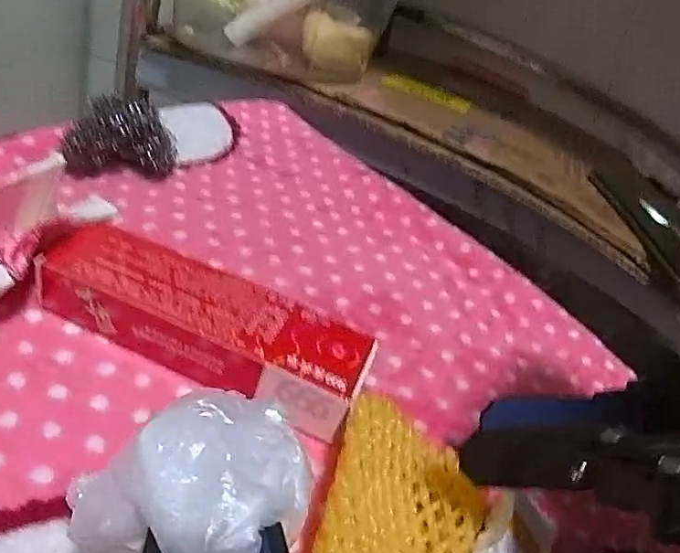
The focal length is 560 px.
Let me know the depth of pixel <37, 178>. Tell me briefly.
Maybe 0.220 m.
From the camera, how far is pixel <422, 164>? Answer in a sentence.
I'd estimate 0.460 m.
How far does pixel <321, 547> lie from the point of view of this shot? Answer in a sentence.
It's 0.148 m away.
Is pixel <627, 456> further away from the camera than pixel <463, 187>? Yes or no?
no
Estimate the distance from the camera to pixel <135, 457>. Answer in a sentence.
It's roughly 0.117 m from the lens.
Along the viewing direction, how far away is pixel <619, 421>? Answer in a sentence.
Pixel <619, 421> sits about 0.177 m away.
